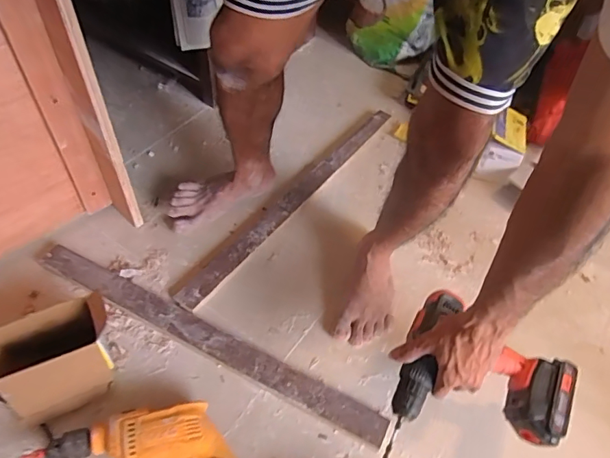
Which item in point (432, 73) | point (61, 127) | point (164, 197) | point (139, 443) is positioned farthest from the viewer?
point (164, 197)

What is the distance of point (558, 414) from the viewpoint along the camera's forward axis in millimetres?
615

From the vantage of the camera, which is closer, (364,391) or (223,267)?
(364,391)

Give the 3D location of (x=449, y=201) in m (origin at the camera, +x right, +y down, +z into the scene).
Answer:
(0.200, -0.039, 0.646)

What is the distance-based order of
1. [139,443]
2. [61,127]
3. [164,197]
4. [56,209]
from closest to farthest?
[139,443], [61,127], [56,209], [164,197]

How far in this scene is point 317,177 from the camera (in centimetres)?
109.0

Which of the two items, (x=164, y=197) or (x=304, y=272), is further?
(x=164, y=197)

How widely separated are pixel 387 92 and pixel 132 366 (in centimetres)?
104.3

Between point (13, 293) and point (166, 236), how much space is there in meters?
0.299

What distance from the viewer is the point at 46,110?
78.8cm

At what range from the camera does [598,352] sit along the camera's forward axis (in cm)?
85.8

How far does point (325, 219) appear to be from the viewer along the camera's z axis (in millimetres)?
1060

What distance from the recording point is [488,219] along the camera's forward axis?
1061 millimetres

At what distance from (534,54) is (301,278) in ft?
1.966

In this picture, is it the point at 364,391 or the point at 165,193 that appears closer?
the point at 364,391

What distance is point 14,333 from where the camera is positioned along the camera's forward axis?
0.738 metres

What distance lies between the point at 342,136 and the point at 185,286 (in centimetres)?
57.0

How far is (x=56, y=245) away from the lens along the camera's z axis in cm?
94.1

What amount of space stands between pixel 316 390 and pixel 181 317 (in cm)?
27.5

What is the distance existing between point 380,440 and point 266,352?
0.236 m

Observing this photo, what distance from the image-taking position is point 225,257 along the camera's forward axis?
93.2 cm

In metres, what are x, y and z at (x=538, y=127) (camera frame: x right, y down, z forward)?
(0.597, -0.260, 1.190)

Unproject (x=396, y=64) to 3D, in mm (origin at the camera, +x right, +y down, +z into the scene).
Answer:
(279, -501, 1420)
